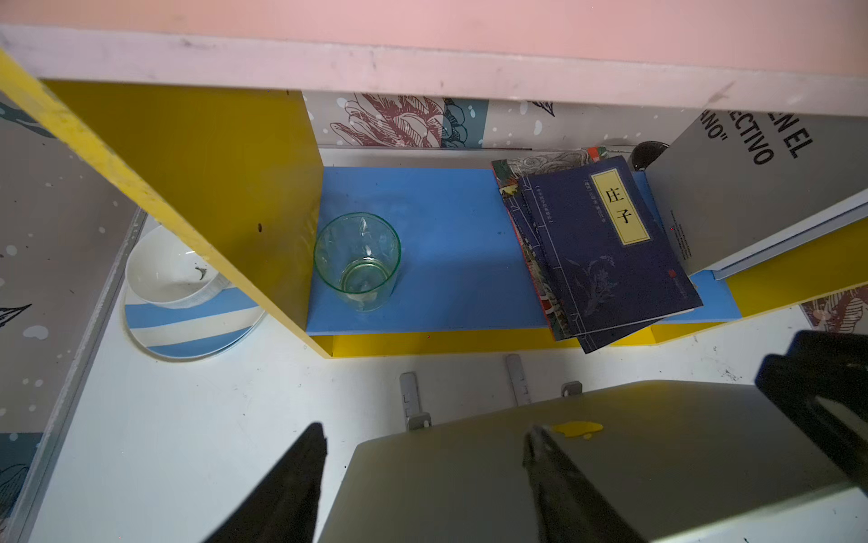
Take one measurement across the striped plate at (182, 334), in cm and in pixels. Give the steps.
True span ≈ 17.0 cm
Edges: (126, 322), (256, 323)
Span in the image = √((256 − 126)² + (323 − 322)²) = 130 px
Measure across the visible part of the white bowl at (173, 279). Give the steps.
True span ≈ 11.6 cm
Edges: (134, 247), (202, 303)
Span in the image = √((202 − 134)² + (303 − 247)²) = 88 px
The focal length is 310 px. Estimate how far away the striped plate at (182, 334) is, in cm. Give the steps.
Distance = focal length × true span ÷ span in the image = 310 × 17.0 ÷ 130 = 40.5 cm
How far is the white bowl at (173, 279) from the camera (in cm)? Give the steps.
Distance = focal length × true span ÷ span in the image = 310 × 11.6 ÷ 88 = 40.9 cm
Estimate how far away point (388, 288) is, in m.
0.272
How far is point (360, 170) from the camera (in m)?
0.393
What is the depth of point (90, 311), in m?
0.476
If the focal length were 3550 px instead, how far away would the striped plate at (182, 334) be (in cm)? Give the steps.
Distance = focal length × true span ÷ span in the image = 3550 × 17.0 ÷ 130 = 464.2 cm
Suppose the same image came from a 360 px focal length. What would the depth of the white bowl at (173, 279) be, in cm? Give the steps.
Distance = focal length × true span ÷ span in the image = 360 × 11.6 ÷ 88 = 47.5 cm
